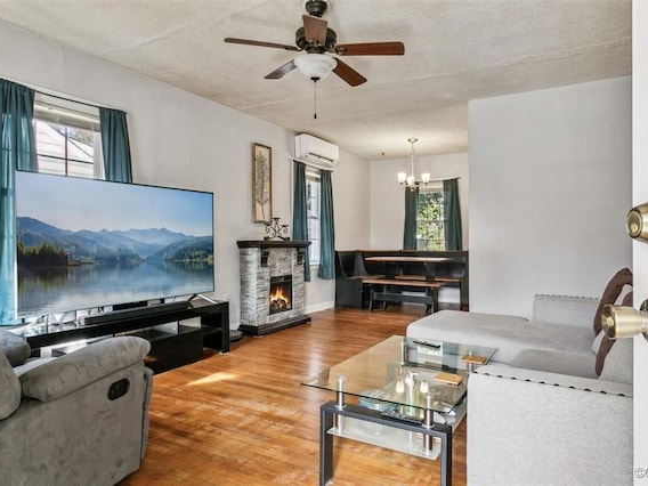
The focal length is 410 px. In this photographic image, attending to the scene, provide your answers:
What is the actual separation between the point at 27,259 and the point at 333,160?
480cm

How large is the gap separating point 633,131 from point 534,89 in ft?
15.2

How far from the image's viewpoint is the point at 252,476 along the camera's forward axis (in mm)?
1992

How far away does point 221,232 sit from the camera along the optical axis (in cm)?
497

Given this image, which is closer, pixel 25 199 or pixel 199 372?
pixel 25 199

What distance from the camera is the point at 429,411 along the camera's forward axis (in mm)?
1713

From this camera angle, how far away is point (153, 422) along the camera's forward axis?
2.59m

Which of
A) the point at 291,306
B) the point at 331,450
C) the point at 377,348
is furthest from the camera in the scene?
the point at 291,306

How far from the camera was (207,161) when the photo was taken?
4792mm

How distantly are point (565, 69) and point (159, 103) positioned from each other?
4075mm

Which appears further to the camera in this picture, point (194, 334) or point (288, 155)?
point (288, 155)

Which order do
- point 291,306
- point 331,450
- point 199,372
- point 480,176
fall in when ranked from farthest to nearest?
point 291,306 → point 480,176 → point 199,372 → point 331,450

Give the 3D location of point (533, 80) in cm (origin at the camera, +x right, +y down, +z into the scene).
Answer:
(219, -170, 420)

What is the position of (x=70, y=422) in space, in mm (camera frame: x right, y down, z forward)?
(-1006, 713, 1668)

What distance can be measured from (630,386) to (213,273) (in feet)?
12.6

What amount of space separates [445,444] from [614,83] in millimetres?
4325

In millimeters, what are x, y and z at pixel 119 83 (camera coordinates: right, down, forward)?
(-1918, -1494, 3927)

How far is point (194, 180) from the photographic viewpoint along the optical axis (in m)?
4.64

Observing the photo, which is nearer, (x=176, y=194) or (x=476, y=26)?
(x=476, y=26)

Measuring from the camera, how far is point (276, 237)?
5.75m

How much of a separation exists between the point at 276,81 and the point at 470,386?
3.64 m

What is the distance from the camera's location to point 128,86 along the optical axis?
4.00 metres

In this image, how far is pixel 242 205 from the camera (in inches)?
208
